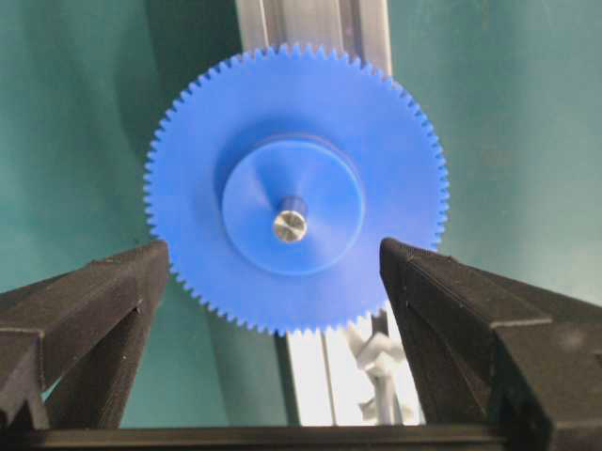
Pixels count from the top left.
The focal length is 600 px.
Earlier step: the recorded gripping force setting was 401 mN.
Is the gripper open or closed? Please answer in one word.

Open

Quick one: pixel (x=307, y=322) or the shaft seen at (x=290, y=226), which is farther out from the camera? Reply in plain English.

The farther one is pixel (x=307, y=322).

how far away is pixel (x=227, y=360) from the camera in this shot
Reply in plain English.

33.2 cm or so.

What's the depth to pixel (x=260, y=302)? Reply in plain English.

Estimated at 20.2 cm.

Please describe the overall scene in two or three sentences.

A large blue toothed wheel with a raised round hub lies at the centre of the view, with a metal pin at its middle. Beneath it, a pale metallic bar runs across a dark green surface. Two dark gripper fingers extend into the view from the lower left and lower right.

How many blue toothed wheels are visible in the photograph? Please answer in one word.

One

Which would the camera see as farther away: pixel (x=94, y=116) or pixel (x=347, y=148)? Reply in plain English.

Pixel (x=94, y=116), by depth.

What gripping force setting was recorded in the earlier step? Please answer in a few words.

401 mN

